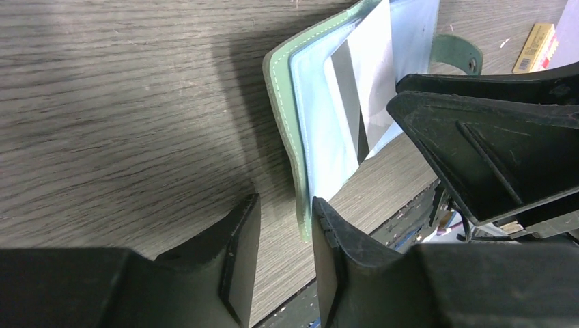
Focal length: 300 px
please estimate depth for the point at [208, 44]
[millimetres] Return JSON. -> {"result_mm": 104}
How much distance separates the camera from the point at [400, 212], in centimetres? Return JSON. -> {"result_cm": 32.0}
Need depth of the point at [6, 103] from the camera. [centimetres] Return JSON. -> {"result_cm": 7.4}
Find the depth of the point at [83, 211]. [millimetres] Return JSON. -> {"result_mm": 97}
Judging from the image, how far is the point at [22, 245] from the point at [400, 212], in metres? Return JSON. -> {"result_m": 0.308}
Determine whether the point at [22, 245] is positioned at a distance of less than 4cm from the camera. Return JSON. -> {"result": false}
